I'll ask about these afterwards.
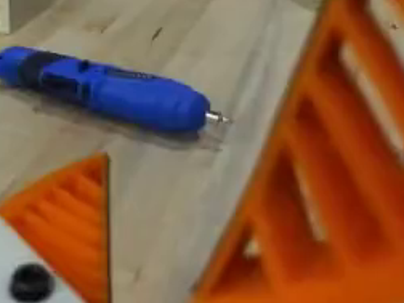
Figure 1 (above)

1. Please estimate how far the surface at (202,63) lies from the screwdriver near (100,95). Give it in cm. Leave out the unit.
17.6
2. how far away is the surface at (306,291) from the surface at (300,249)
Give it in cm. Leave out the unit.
0.8
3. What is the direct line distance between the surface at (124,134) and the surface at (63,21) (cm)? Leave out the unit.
24.8
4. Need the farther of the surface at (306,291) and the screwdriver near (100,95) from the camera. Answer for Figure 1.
screwdriver near (100,95)
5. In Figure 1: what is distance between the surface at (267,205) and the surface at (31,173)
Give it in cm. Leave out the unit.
36.9
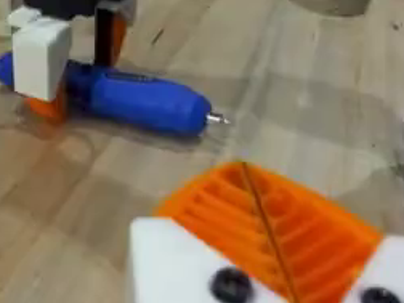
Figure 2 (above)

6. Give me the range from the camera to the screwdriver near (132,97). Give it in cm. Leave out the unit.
49.7
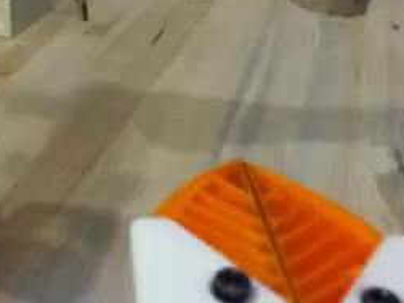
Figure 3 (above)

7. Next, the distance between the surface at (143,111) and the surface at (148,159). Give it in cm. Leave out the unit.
7.8
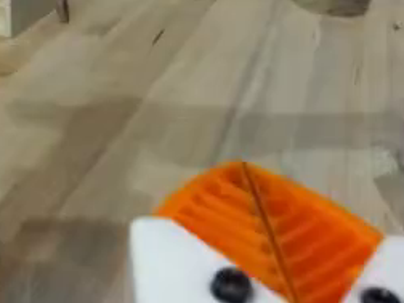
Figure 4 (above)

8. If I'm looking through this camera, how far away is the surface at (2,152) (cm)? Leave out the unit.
46.0
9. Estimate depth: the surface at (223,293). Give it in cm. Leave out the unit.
12.1
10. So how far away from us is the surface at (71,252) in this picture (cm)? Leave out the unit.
38.3
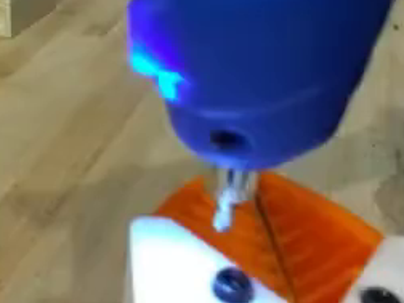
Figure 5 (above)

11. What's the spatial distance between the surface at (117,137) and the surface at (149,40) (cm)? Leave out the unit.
41.5
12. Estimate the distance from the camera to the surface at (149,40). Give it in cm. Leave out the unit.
9.6
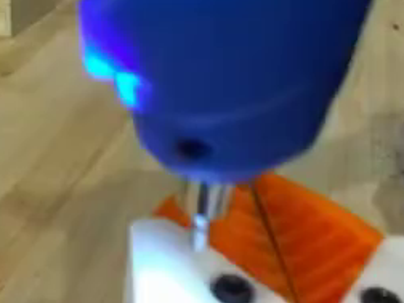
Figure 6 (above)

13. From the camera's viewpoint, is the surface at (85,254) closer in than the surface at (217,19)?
No
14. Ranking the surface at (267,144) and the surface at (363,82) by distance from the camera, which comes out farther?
surface at (363,82)
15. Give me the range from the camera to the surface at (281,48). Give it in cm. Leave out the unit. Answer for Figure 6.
8.1
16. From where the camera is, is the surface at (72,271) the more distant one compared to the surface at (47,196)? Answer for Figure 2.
No
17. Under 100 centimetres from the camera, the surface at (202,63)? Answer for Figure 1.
Yes
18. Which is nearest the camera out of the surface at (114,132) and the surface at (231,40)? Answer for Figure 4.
surface at (114,132)
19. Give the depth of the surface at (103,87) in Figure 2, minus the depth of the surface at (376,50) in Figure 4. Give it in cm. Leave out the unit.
-24.2
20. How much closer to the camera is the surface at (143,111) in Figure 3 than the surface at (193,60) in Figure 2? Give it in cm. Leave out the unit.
10.8
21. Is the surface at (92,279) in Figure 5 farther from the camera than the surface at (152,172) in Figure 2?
No
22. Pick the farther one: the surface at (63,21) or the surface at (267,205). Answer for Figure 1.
surface at (63,21)
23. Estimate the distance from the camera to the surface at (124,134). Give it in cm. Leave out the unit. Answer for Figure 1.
50.8
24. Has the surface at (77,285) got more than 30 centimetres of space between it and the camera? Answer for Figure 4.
Yes
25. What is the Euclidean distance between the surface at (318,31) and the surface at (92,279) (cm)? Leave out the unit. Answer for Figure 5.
30.7
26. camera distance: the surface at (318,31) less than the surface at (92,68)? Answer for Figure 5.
Yes
